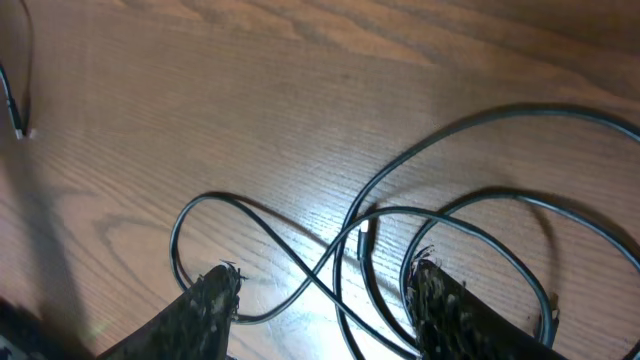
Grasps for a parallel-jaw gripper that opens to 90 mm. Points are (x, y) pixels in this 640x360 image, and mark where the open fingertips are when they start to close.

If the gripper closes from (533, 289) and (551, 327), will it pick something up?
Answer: No

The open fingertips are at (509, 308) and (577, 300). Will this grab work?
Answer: Yes

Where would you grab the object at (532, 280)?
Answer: [[514, 303], [569, 295]]

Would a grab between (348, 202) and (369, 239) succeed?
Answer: Yes

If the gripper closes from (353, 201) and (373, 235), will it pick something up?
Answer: Yes

